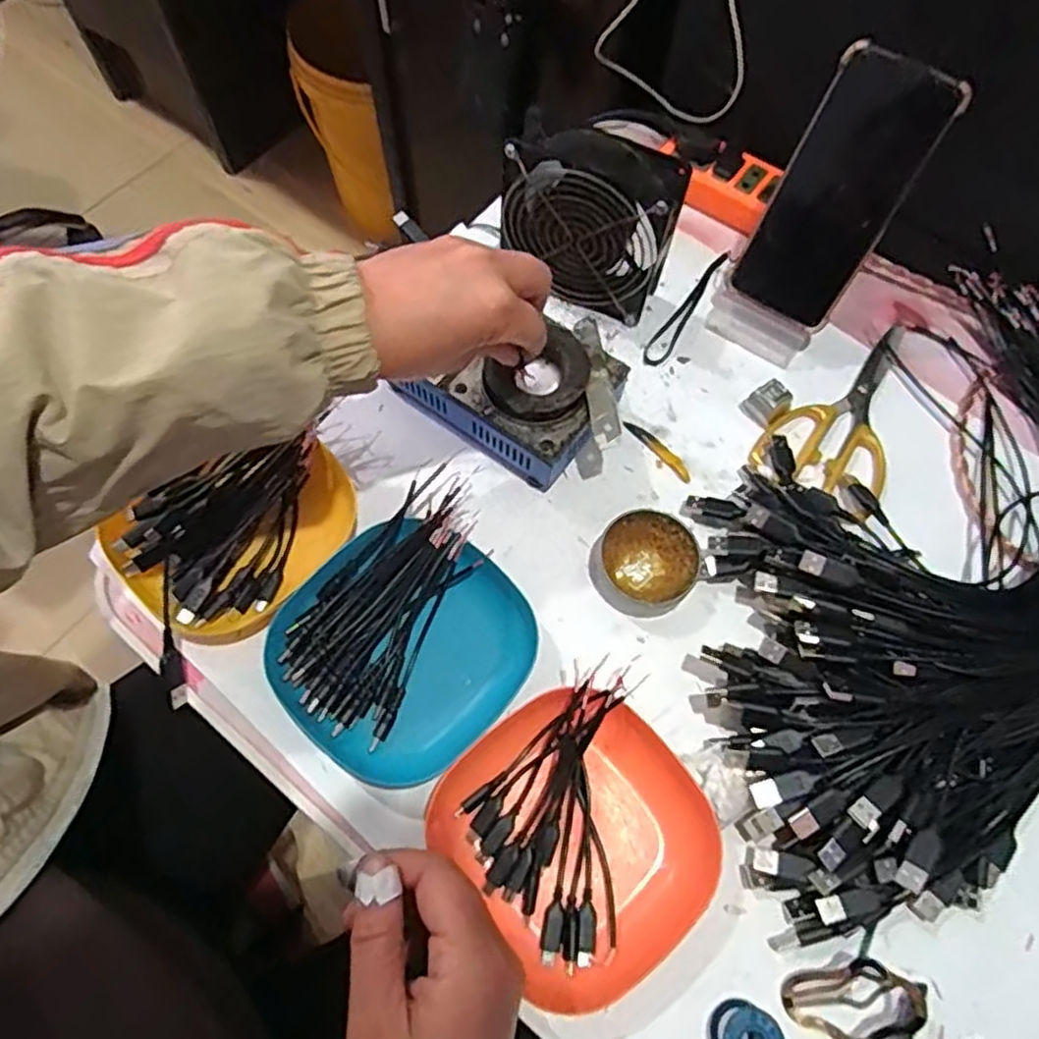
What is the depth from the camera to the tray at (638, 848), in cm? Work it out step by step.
Opposite edges: (502, 720), (659, 964)
Real span across the view: about 15.9 cm
Apparent span = sqrt((659 - 502)^2 + (964 - 720)^2) = 290 px
Focal length: about 710 px
Distance = focal length * real span / apparent span = 710 * 15.9 / 290 = 38.9 cm
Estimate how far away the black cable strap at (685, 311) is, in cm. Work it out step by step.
Opposite edges: (729, 254), (645, 365)
Real span across the view: about 10.8 cm
Apparent span = sqrt((729 - 645)^2 + (365 - 254)^2) = 139 px
Distance = focal length * real span / apparent span = 710 * 10.8 / 139 = 55.2 cm
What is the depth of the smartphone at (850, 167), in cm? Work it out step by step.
Opposite edges: (914, 60), (784, 318)
Real span across the view: about 19.6 cm
Apparent span = sqrt((914 - 784)^2 + (318 - 60)^2) = 289 px
Distance = focal length * real span / apparent span = 710 * 19.6 / 289 = 48.2 cm
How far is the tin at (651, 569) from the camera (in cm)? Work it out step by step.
Opposite edges: (589, 562), (701, 562)
Real span across the view: about 7.2 cm
Apparent span = 701 - 589 = 112 px
Distance = focal length * real span / apparent span = 710 * 7.2 / 112 = 45.6 cm
